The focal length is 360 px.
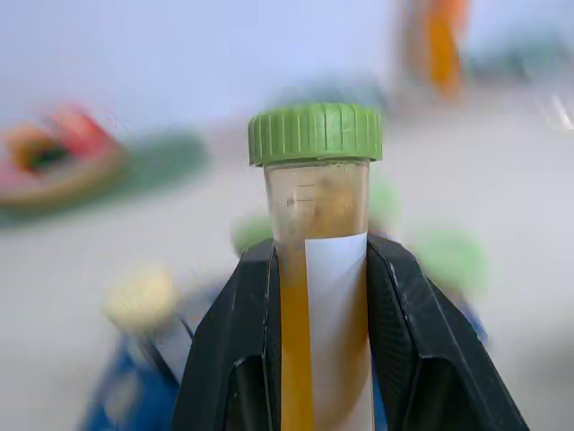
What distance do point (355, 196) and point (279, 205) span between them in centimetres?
1.8

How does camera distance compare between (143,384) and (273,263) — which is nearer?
(273,263)

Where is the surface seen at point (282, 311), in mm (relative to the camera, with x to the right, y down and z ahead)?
(-1, 23, 88)

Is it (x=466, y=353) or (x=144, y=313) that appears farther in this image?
(x=144, y=313)

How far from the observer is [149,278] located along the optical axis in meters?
0.187

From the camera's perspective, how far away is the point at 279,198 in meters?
0.086

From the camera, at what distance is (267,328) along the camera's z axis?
0.065 metres

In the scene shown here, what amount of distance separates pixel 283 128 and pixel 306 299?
0.040 m

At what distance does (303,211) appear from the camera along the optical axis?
0.272 ft

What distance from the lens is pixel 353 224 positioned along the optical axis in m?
0.085

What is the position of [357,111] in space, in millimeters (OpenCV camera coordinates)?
(15, -23, 79)

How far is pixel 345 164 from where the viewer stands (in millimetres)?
82

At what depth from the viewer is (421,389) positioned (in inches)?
2.43

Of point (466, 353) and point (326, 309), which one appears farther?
point (326, 309)

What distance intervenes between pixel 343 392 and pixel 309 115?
0.219 ft

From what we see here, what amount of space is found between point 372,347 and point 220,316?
0.040 m

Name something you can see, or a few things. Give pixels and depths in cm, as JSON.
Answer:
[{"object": "yellow test tube", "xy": [323, 270], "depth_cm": 8.2}]

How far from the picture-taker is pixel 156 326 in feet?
0.625
